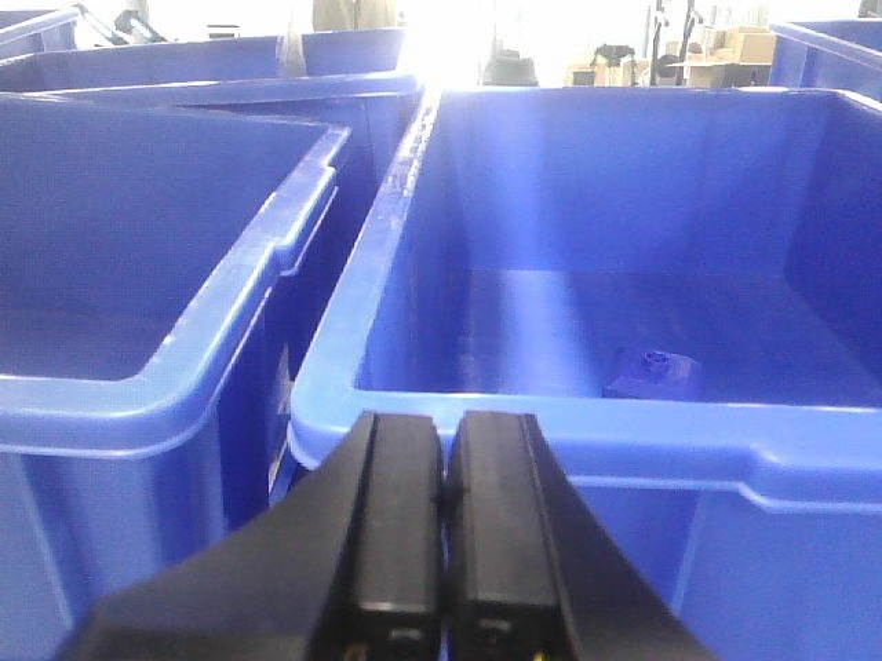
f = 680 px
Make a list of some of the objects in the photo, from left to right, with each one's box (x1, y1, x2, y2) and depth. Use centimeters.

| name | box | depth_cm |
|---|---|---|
| blue plastic bin | [0, 95, 347, 661] | 51.9 |
| blue plastic bin | [0, 29, 404, 92] | 79.4 |
| blue plastic object | [52, 73, 422, 198] | 49.8 |
| blue plastic bin | [291, 88, 882, 661] | 60.7 |
| blue plastic object | [302, 28, 405, 76] | 79.3 |
| blue plastic bin | [769, 19, 882, 101] | 79.1 |

